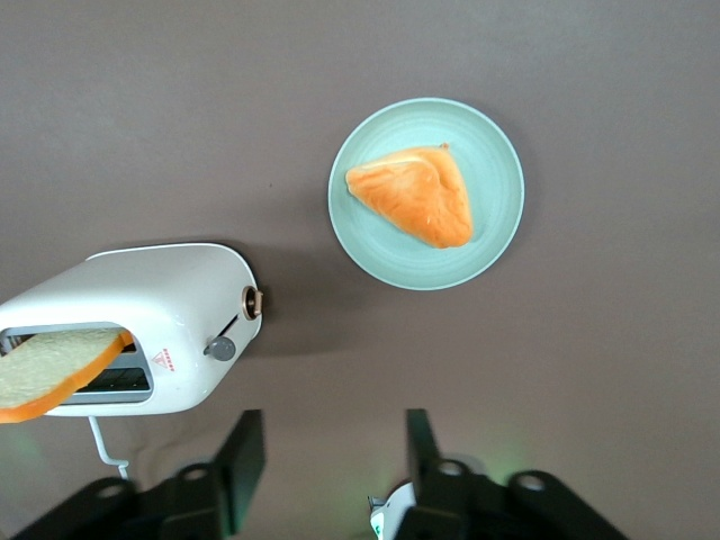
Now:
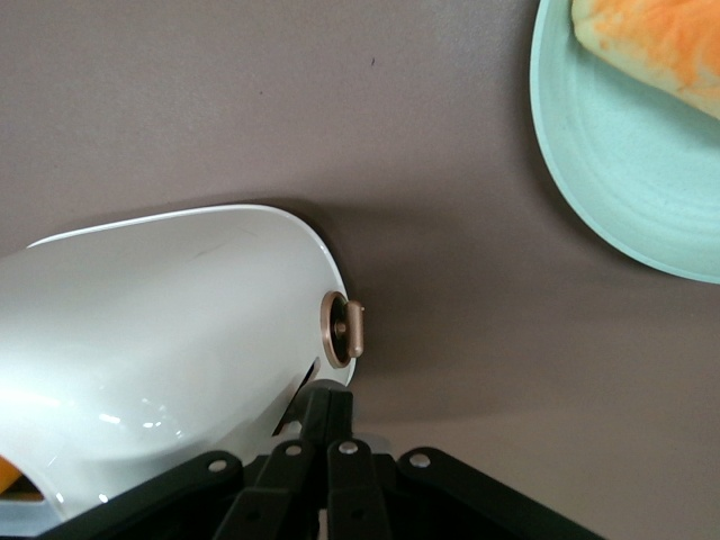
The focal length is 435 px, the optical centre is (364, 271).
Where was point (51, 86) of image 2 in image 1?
[112, 178]
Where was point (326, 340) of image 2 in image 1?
[244, 307]
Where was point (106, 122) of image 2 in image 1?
[140, 197]
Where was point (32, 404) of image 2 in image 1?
[144, 316]
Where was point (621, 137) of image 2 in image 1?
[372, 226]
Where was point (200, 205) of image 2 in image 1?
[186, 240]
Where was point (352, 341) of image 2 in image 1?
[256, 308]
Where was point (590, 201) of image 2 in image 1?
[359, 252]
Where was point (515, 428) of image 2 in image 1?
[343, 358]
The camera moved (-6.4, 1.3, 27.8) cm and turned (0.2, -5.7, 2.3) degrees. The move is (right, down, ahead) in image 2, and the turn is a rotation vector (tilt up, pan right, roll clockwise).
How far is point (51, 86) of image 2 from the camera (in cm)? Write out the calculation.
Same point in image 1: (112, 178)
Lens distortion: small
Without the rotation = (112, 178) rotated by (-0.2, 5.7, -2.3) degrees = (164, 193)
Disparity in x = 164 − 51 = 113 px
Pixels from centre = 164 − 364 = -200 px
Depth = (focal length × move right − pixels from centre × move ahead) ÷ disparity = (435 × (-6.4) − (-200) × 27.8) ÷ 113 = (-2784 − (-5560)) ÷ 113 = 2776 ÷ 113 = 24.6 cm
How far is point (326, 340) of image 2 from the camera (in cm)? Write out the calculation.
Same point in image 1: (244, 307)
Lens distortion: small
Without the rotation = (244, 307) rotated by (-0.2, 5.7, -2.3) degrees = (291, 312)
Disparity in x = 291 − 326 = -35 px
Pixels from centre = 291 − 364 = -73 px
Depth = (focal length × move right − pixels from centre × move ahead) ÷ disparity = (435 × (-6.4) − (-73) × 27.8) ÷ (-35) = (-2784 − (-2029.4)) ÷ (-35) = -754.6 ÷ (-35) = 21.6 cm
